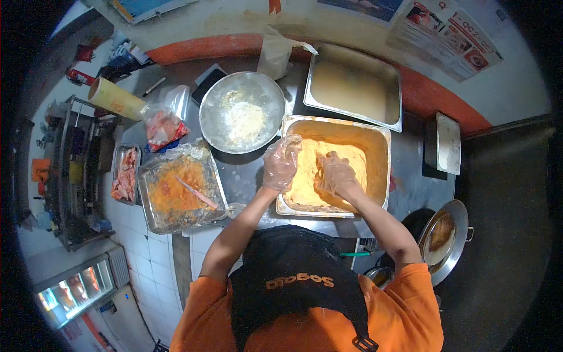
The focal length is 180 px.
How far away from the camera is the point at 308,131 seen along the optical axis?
0.581 m

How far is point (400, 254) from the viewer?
331mm

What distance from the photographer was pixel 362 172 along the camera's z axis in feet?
1.947

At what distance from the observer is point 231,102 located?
57.6cm

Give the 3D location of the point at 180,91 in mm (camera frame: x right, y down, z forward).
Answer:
(-415, -334, 551)

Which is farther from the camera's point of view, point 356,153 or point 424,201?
point 424,201

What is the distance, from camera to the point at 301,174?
59.4 centimetres

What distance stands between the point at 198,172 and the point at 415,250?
0.707 m

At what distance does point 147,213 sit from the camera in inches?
21.80

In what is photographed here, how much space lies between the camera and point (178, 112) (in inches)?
22.07

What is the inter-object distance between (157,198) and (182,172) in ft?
0.530

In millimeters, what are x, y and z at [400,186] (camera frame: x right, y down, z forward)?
(624, 52, 850)

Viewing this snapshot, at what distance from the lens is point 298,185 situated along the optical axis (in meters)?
0.590

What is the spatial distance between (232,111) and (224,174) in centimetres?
22.7

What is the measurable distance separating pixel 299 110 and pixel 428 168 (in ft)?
2.829

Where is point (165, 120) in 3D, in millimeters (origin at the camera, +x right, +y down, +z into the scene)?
(-441, -204, 516)

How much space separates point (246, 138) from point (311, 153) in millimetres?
228

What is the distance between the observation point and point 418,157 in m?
0.852

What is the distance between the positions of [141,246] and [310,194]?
1960 millimetres
